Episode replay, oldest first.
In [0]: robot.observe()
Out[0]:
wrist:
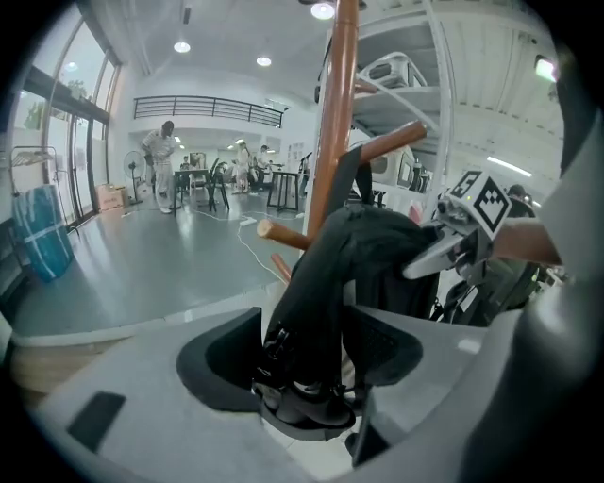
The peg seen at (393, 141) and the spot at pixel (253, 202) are 130.0 inches apart.
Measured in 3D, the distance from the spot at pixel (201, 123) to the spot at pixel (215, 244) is 223.3 inches.
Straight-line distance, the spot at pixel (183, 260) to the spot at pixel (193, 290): 16.7 inches.
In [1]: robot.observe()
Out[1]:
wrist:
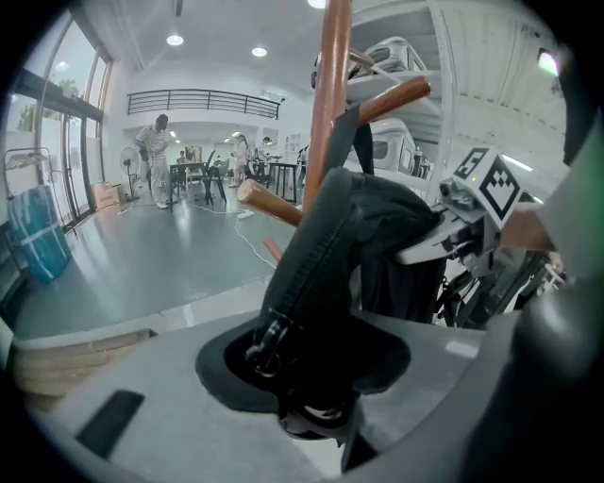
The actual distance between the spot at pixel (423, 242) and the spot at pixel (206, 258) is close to 50.7 inches.
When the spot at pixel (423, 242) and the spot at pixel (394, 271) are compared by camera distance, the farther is the spot at pixel (394, 271).
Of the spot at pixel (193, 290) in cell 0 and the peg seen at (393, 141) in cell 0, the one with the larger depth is the spot at pixel (193, 290) in cell 0.
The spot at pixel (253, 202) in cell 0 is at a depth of 121.6 inches.
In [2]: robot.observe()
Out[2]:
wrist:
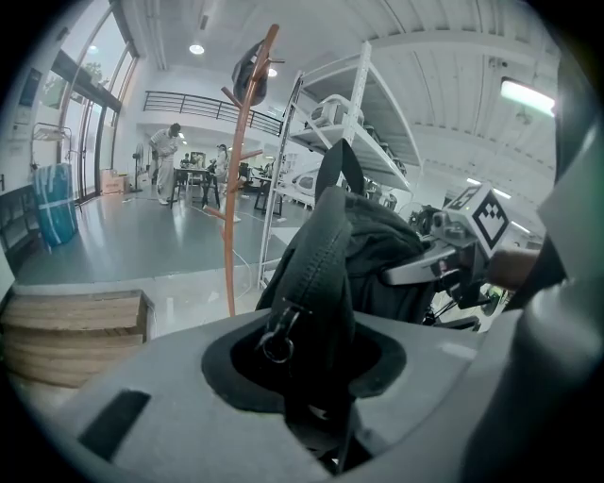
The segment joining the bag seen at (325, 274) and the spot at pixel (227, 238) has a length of 20.7 inches.
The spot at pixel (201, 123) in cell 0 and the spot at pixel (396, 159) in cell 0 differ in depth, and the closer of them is the spot at pixel (396, 159) in cell 0.
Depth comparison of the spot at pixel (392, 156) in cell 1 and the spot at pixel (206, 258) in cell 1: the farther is the spot at pixel (206, 258) in cell 1.
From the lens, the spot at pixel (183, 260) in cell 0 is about 40.9 inches away.
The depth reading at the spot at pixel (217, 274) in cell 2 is 43.5 inches.
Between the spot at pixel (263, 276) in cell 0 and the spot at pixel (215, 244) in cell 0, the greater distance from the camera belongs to the spot at pixel (215, 244) in cell 0.
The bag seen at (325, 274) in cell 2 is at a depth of 3.5 inches.
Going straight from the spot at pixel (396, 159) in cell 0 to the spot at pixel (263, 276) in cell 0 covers 42.0 inches.
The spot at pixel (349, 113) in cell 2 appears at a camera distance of 20.5 inches.
